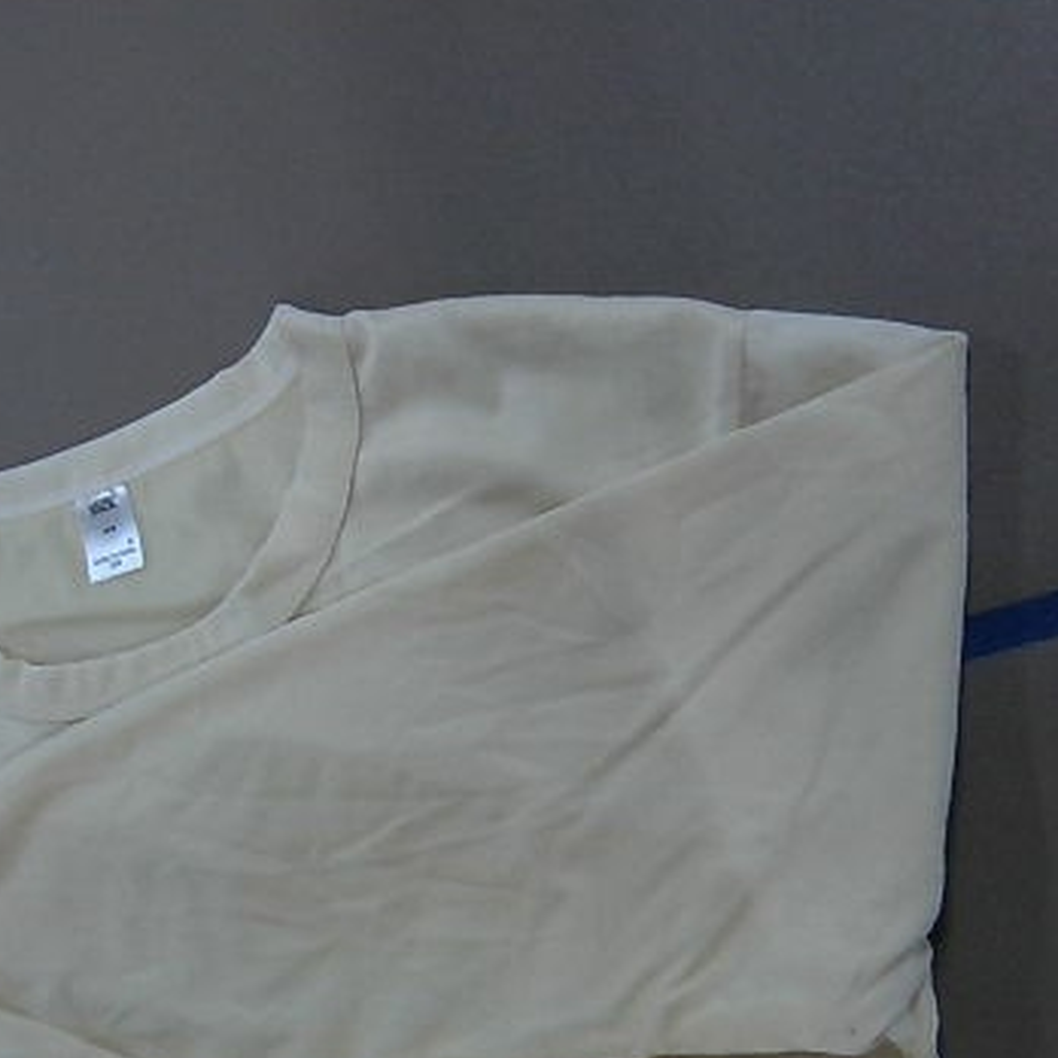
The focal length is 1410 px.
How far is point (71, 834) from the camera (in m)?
0.429
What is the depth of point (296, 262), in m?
0.391
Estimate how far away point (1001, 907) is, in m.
0.330
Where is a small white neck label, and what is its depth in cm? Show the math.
Pixel: (114, 542)
Opposite edges: (100, 492), (118, 575)
Apparent size = √((118 - 100)² + (575 - 492)²) = 85 px
Actual size ≈ 2.6 cm
Depth = focal length · actual size / apparent size = 1410 · 2.6 / 85 = 43.1 cm
